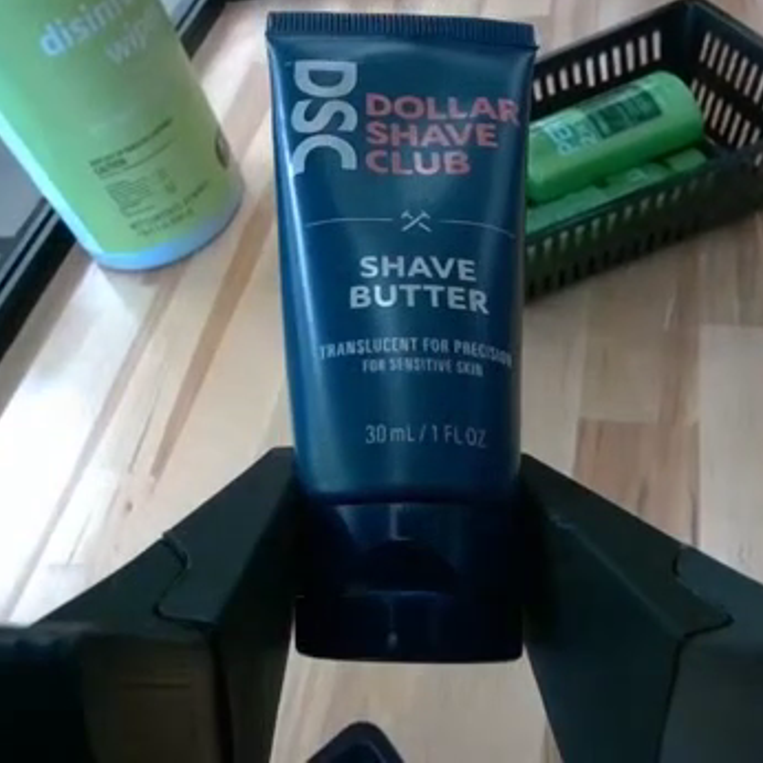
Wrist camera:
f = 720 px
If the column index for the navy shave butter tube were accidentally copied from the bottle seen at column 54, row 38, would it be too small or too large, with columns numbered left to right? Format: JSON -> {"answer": "too small"}
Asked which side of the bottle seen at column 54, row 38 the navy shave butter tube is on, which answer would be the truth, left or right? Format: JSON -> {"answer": "right"}
